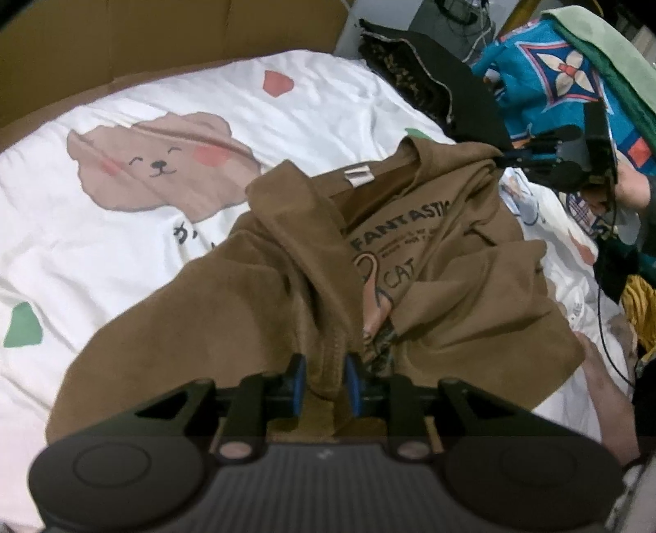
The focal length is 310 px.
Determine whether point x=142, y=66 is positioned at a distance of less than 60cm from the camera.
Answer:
Yes
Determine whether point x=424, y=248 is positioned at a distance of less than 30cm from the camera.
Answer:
Yes
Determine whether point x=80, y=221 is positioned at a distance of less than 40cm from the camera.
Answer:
Yes
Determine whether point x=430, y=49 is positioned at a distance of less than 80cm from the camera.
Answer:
Yes
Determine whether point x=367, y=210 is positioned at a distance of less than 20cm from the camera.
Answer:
No
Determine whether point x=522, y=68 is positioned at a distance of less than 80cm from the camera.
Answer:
Yes
